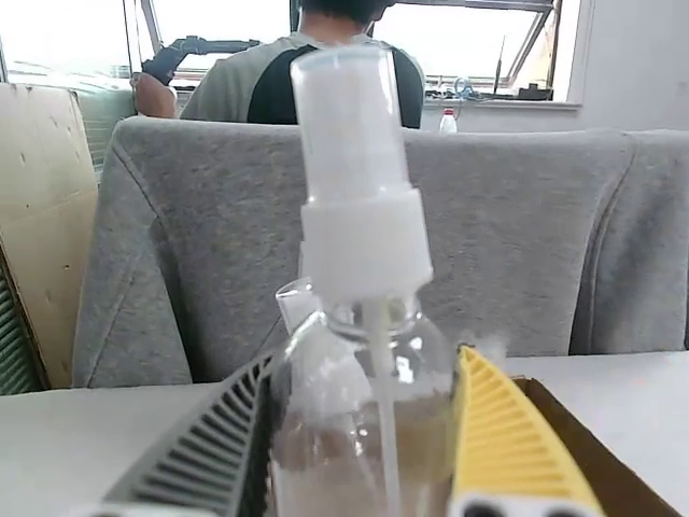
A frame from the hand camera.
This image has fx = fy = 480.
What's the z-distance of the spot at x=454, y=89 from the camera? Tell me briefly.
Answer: 248 centimetres from the camera.
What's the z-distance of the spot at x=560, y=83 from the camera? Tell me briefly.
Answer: 249 centimetres from the camera.
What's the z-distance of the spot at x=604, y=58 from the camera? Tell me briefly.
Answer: 242 centimetres from the camera.
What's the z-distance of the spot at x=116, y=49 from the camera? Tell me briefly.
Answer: 189 centimetres from the camera.
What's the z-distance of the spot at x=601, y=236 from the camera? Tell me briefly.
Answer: 41 centimetres from the camera.
